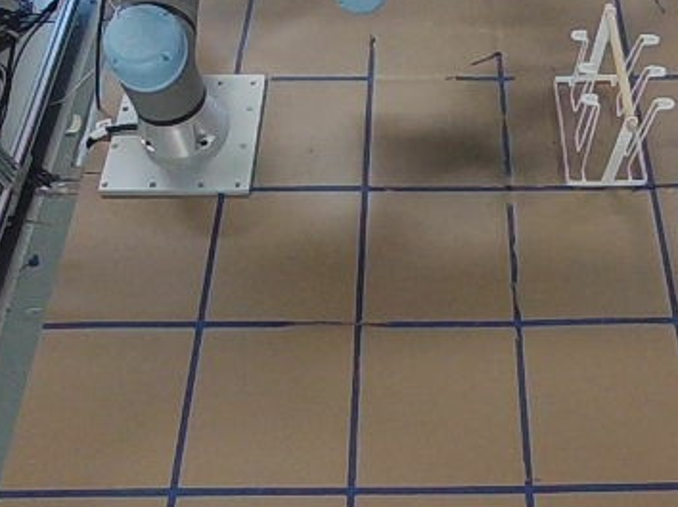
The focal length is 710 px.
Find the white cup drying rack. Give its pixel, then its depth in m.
(606, 127), 1.235 m
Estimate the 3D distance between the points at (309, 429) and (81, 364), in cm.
35.4
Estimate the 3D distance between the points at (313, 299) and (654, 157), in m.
0.62
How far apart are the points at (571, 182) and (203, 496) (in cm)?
73.0
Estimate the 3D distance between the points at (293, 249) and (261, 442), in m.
0.30
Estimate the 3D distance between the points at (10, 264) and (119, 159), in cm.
108.6
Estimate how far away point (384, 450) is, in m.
0.97
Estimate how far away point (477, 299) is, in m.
1.08
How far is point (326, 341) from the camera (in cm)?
105.0
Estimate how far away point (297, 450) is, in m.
0.97
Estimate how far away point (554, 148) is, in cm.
121.7
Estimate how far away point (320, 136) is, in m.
1.23
